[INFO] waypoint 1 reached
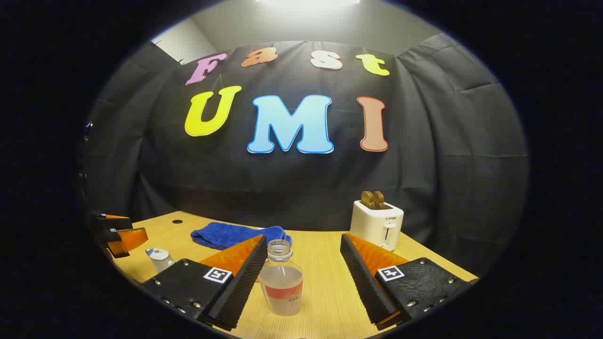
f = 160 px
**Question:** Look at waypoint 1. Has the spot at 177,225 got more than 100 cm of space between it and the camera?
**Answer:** No

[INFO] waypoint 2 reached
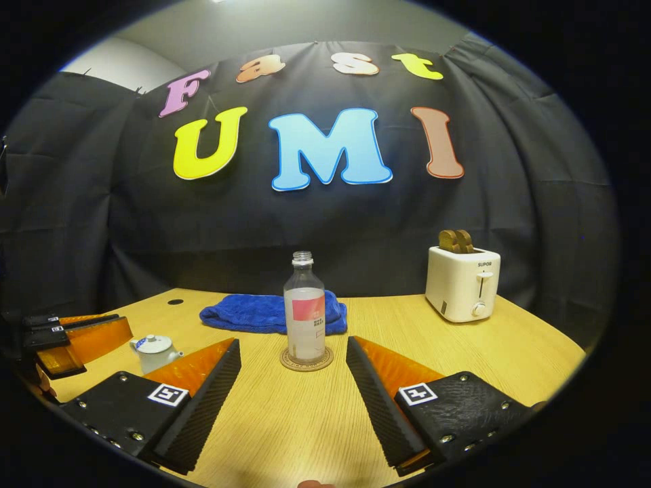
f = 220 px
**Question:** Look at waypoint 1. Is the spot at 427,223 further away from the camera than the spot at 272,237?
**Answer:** Yes

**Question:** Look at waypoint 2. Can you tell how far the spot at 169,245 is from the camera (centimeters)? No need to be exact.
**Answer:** Around 70 cm

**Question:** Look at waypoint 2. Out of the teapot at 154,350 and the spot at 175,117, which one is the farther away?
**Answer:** The spot at 175,117

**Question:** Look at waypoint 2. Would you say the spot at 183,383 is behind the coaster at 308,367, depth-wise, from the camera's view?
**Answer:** No

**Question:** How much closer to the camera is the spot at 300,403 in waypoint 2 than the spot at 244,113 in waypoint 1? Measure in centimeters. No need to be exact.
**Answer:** 44 cm

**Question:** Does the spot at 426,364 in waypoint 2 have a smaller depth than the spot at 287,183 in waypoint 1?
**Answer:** Yes

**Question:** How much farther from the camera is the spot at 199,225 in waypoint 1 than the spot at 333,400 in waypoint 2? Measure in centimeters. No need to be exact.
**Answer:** 33 cm

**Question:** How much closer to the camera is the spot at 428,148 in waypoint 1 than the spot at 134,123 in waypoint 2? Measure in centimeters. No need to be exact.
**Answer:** 16 cm

